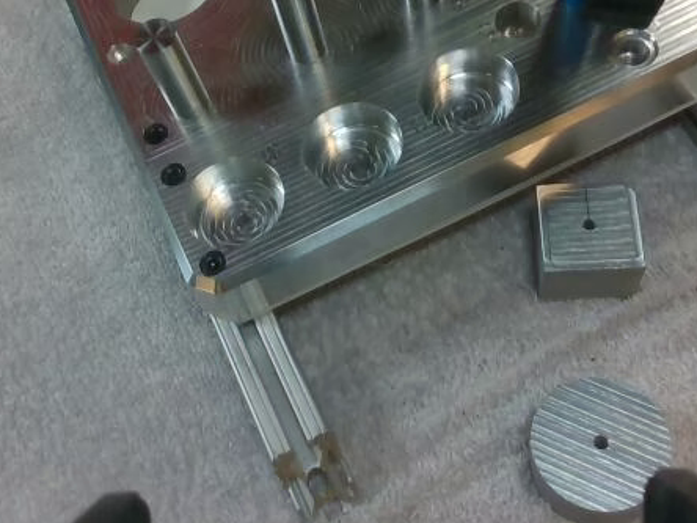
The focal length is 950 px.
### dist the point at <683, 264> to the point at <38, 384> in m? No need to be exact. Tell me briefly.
Approximately 0.28 meters.

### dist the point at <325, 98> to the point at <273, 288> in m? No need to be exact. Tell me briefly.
Approximately 0.08 meters.

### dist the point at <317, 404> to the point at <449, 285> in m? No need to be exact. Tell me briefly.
Approximately 0.08 meters.

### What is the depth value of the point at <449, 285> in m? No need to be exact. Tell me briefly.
The camera is 0.41 meters from the point at <449, 285>.

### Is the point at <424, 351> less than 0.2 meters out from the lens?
No.

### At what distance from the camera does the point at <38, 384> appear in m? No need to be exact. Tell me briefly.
I'd estimate 0.42 meters.

